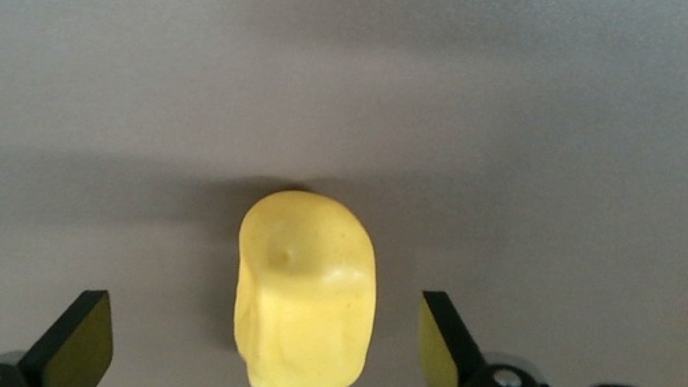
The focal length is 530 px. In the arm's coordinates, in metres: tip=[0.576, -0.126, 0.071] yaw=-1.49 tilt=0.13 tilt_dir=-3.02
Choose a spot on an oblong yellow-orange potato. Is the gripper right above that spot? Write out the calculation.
Oblong yellow-orange potato: at (304, 305)
Where the gripper would land: (270, 278)
Gap right in the image ≈ 0.012 m
Gap up in the image ≈ -0.009 m
Image right, in the arm's axes = (cos(yaw), sin(yaw)) = (cos(-1.49), sin(-1.49)) = (0.081, -0.997)
Image up, in the arm's axes = (-sin(yaw), cos(yaw)) = (0.997, 0.081)
Move = gap right × image right + gap up × image up = 0.012 × (0.081, -0.997) + (-0.009) × (0.997, 0.081) = (-0.008, -0.013) m
Target = tip + move = (0.576, -0.126) + (-0.008, -0.013) = (0.568, -0.139) m
Length of the move = √((-0.008)² + (-0.013)²) = 0.015 m
Lined up (within 0.02 m)? 0.015 < 0.02, so yes
